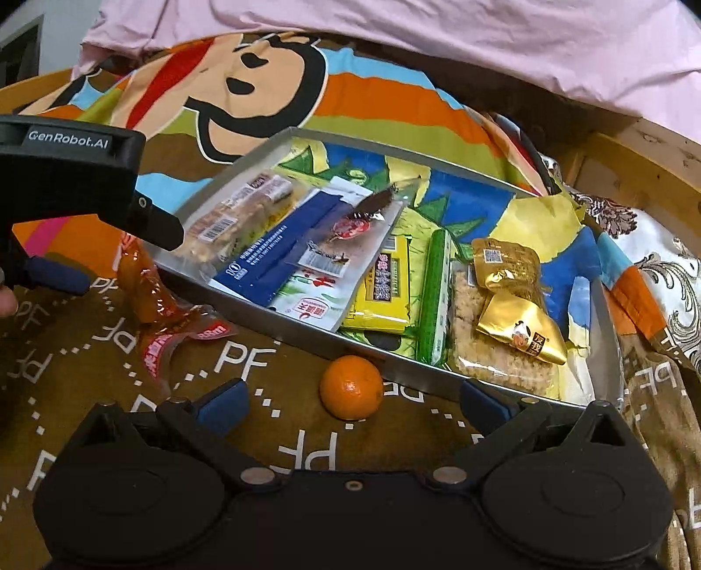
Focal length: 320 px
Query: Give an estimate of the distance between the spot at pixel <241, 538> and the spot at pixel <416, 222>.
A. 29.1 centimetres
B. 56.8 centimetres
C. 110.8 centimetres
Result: A.
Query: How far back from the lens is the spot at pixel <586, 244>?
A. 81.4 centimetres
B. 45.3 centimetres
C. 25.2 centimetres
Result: C.
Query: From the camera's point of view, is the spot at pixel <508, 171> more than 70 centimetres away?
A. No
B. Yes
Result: A.
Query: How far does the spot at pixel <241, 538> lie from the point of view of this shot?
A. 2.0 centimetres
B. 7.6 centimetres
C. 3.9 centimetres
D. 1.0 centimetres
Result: C.
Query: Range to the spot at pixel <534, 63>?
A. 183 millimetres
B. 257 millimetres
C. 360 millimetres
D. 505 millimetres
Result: C.
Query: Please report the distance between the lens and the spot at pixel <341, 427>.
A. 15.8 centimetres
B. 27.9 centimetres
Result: A.
